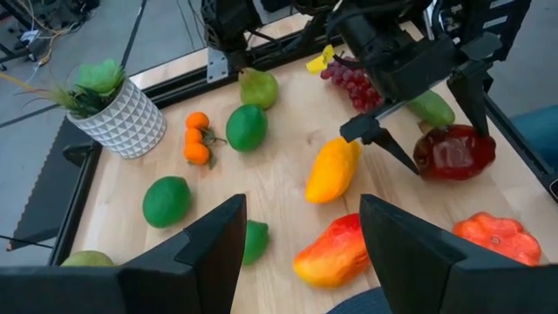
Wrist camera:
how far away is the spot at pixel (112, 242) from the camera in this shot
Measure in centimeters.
approx. 48.4 centimetres
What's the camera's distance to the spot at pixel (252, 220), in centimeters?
approx. 42.6 centimetres
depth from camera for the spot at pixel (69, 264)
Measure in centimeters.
approx. 39.6 centimetres
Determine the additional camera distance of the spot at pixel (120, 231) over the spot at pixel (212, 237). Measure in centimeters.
approx. 42.1 centimetres
